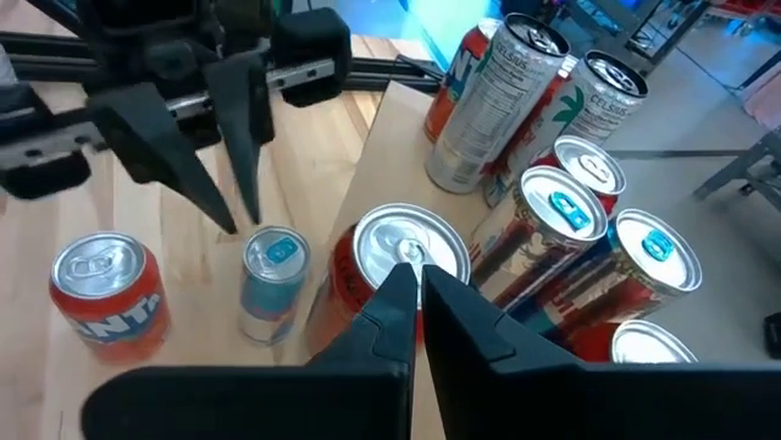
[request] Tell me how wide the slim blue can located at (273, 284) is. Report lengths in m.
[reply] My estimate is 0.046 metres.
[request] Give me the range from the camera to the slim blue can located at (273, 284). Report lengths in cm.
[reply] 29.6 centimetres from the camera.
